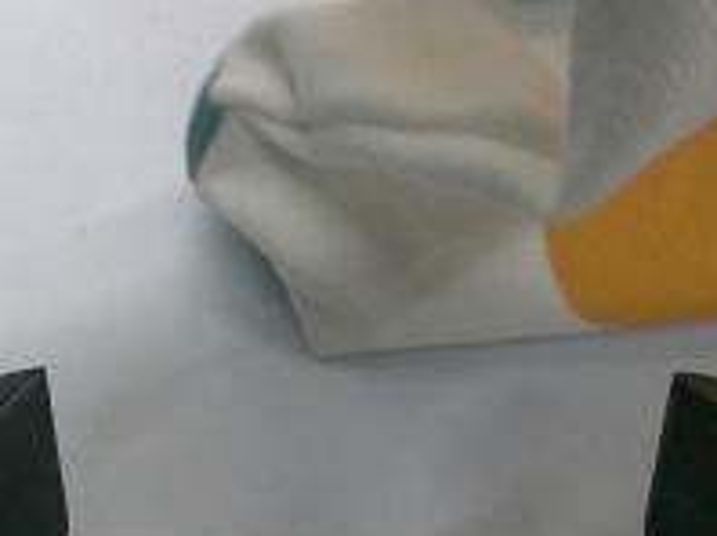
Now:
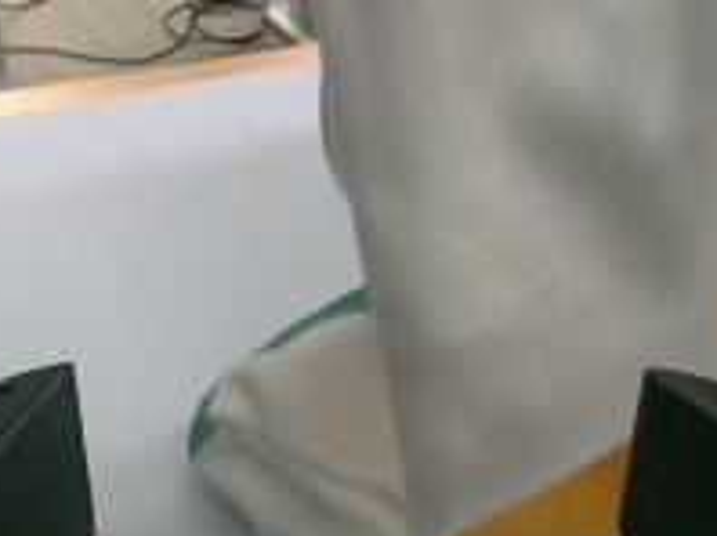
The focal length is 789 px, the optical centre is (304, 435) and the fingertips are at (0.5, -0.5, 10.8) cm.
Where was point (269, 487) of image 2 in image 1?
[310, 213]
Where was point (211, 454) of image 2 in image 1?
[221, 168]
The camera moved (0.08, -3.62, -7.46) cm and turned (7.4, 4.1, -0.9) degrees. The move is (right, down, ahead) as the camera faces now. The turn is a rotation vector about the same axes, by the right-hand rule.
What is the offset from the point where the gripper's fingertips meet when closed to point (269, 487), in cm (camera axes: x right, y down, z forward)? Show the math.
Match in image 1: (310, 213)
Lens distortion: small
Corrected for the turn = (310, 213) rotated by (-7.4, -4.1, 0.9) degrees = (257, 319)
Disparity in y = 319 − 487 = -168 px
Pixels from centre = 319 − 435 = -116 px
Depth = (focal length × move down − pixels from centre × move ahead) / disparity = (789 × (-3.62) − (-116) × (-7.46)) / (-168) = (-2856.18 − 865.36) / (-168) = -3721.54 / (-168) = 22.2 cm
Right of the camera = (x − centre x) × depth / focal length = (269 − 304) × 22.2 / 789 = -1.0 cm
Down from the camera = (y − centre y) × depth / focal length = (487 − 435) × 22.2 / 789 = 1.5 cm
From the fingertips = (right, down, depth) − fingertips = (-1.0, 1.5, 22.2) − (0.5, -0.5, 10.8) = (-1.5, 2.0, 11.4) cm
Between the fingers? no
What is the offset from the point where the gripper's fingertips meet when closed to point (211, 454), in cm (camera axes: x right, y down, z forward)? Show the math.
Match in image 1: (221, 168)
Lens distortion: small
Corrected for the turn = (221, 168) rotated by (-7.4, -4.1, 0.9) degrees = (171, 274)
Disparity in y = 274 − 454 = -180 px
Pixels from centre = 274 − 435 = -161 px
Depth = (focal length × move down − pixels from centre × move ahead) / disparity = (789 × (-3.62) − (-161) × (-7.46)) / (-180) = (-2856.18 − 1201.06) / (-180) = -4057.24 / (-180) = 22.5 cm
Right of the camera = (x − centre x) × depth / focal length = (211 − 304) × 22.5 / 789 = -2.7 cm
Down from the camera = (y − centre y) × depth / focal length = (454 − 435) × 22.5 / 789 = 0.5 cm
From the fingertips = (right, down, depth) − fingertips = (-2.7, 0.5, 22.5) − (0.5, -0.5, 10.8) = (-3.2, 1.0, 11.7) cm
Between the fingers? no
